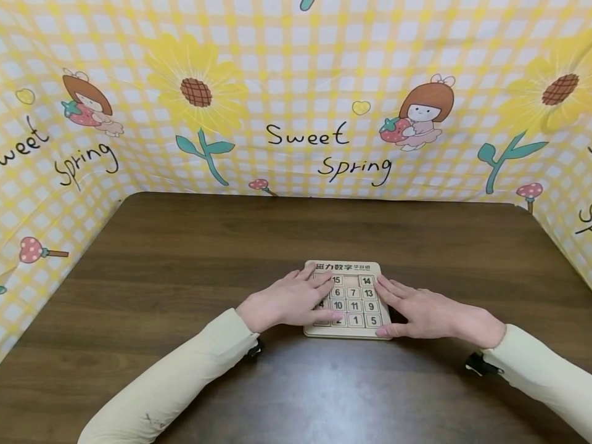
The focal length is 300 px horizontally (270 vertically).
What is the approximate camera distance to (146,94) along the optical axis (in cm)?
55.5

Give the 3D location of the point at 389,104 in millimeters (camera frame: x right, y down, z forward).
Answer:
(165, -231, 537)

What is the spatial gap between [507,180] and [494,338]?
1.536ft

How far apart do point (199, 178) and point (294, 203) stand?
0.242m

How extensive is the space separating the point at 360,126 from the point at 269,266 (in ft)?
1.143

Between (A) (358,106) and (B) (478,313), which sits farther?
(A) (358,106)

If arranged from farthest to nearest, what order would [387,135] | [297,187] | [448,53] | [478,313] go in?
[297,187] > [387,135] > [448,53] > [478,313]

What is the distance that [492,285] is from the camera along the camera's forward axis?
0.572 meters

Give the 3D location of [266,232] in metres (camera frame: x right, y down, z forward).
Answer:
(-0.068, 0.025, 0.681)

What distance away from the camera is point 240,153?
2.085 feet

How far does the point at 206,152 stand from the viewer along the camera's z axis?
25.77 inches

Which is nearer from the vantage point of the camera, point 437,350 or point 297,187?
point 437,350

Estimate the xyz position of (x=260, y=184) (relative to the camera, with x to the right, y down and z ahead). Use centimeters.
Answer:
(-8.6, -10.1, 72.6)

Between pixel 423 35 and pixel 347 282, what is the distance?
1.514ft

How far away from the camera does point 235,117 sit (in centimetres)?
55.9

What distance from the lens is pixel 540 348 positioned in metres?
0.371

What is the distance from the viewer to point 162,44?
0.469 metres

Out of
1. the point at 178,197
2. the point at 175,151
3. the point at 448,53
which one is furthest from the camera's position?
the point at 178,197

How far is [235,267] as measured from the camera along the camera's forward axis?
60.0 centimetres

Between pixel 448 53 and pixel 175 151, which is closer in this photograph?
pixel 448 53

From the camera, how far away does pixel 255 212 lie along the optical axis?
73.9 centimetres

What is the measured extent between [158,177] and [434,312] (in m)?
0.674

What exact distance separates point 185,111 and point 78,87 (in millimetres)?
194
